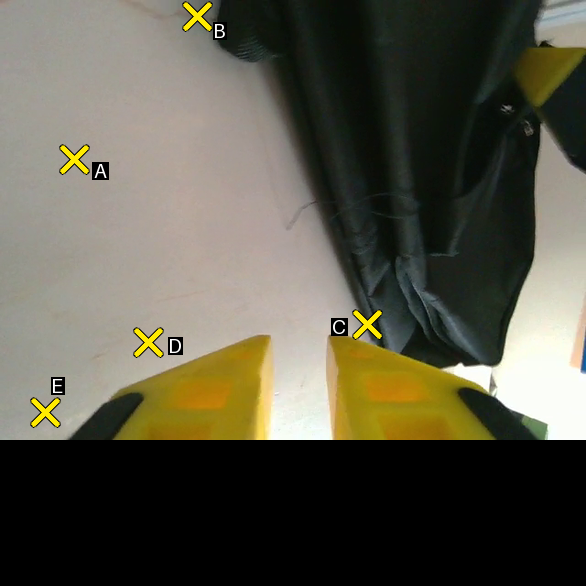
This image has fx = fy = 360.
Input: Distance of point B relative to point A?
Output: 3.1 in.
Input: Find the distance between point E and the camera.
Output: 4.7 in.
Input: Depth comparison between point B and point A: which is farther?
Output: Point B.
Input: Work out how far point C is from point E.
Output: 8.5 in.
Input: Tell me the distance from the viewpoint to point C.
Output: 11.2 in.
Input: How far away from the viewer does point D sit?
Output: 5.8 in.
